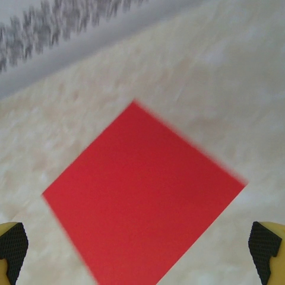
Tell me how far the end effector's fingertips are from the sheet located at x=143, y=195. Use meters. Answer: About 0.197 m from the sheet located at x=143, y=195.
